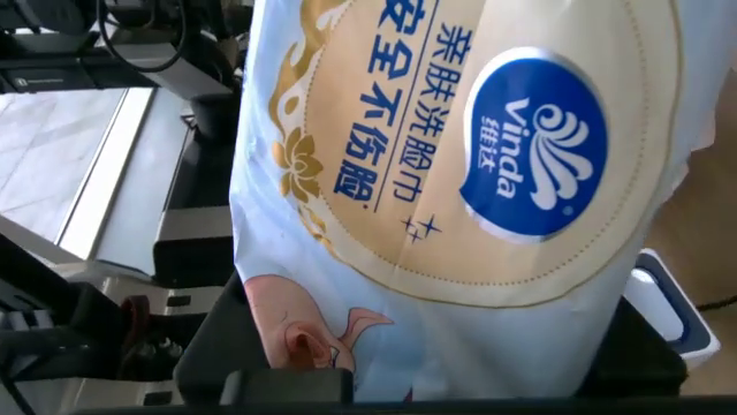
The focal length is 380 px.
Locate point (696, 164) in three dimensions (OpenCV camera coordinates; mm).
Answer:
(390, -52, 443)

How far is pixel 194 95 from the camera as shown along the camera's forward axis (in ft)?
1.281

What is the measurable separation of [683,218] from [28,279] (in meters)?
0.587

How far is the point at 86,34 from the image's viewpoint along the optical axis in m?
0.350

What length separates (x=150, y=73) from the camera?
1.162ft

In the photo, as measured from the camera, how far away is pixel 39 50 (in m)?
0.349

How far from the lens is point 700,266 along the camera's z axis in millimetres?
379

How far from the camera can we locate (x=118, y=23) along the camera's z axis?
337 millimetres

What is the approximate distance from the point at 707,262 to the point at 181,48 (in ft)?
1.819

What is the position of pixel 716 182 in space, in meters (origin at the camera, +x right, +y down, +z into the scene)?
(0.397, -0.029, 0.425)

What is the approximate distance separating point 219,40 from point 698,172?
551 millimetres

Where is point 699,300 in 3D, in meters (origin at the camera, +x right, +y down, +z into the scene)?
(0.321, 0.089, 0.361)

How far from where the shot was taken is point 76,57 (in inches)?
13.84

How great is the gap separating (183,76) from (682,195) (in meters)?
0.555

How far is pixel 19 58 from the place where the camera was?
348 mm

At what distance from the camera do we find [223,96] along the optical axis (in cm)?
39.6
